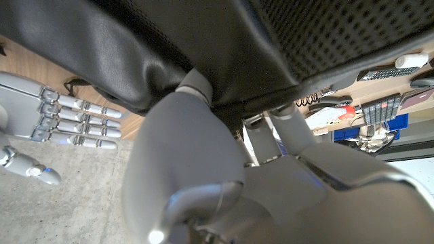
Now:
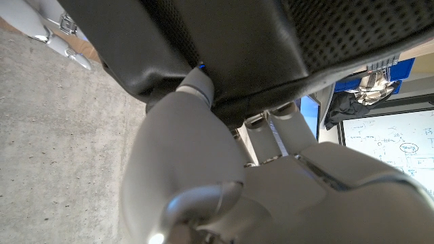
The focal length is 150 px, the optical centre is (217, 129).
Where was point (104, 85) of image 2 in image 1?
[92, 154]
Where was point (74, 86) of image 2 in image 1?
[56, 161]
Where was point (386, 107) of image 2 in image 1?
[391, 153]
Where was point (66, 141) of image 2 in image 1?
[32, 232]
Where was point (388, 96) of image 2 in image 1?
[391, 142]
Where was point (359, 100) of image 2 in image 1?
[362, 148]
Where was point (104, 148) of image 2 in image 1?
[80, 232]
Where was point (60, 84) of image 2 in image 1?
[40, 161]
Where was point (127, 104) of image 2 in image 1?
[115, 172]
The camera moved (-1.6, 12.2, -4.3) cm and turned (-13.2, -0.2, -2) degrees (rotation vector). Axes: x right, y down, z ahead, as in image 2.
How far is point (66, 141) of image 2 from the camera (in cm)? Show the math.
Match in image 1: (32, 232)
Lens distortion: small, but non-square pixels can throw off triangulation
Depth by eye ≈ 59.0 cm
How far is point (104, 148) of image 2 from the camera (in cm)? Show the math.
Match in image 1: (80, 232)
Lens distortion: small, but non-square pixels can throw off triangulation
Depth by eye ≈ 68.3 cm
